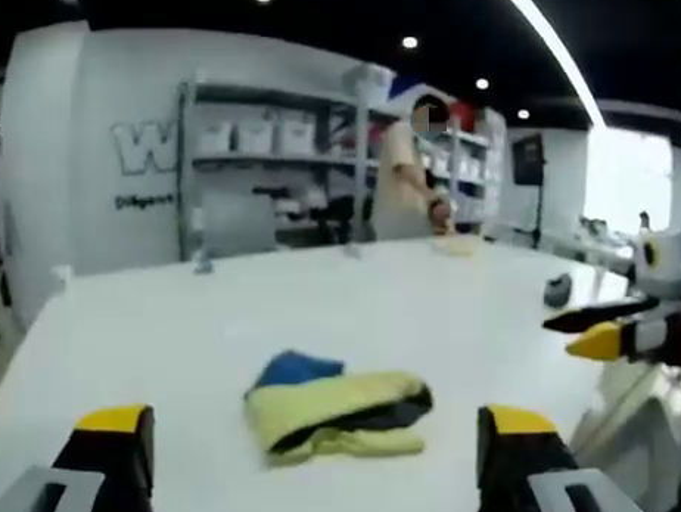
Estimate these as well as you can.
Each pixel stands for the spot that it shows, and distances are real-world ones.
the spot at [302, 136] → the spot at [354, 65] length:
171.8 cm
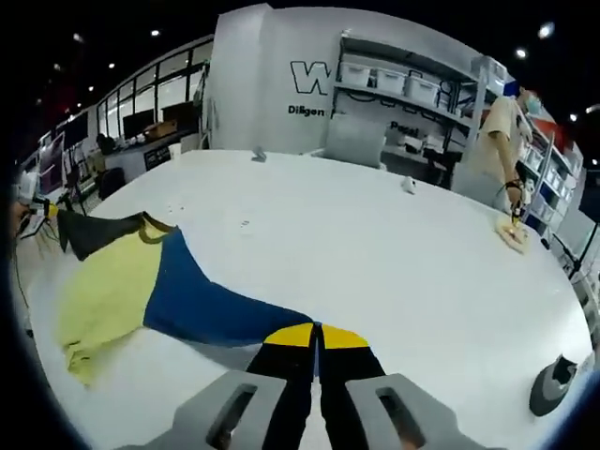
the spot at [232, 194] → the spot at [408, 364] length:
55.5 cm
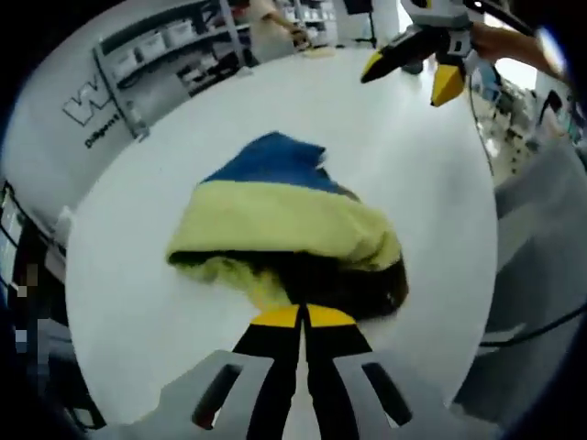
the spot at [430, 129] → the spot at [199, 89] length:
227.5 cm
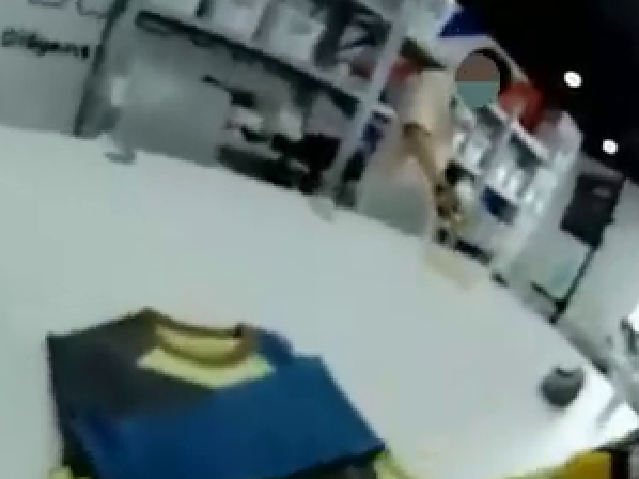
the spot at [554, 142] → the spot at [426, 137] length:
354.0 cm
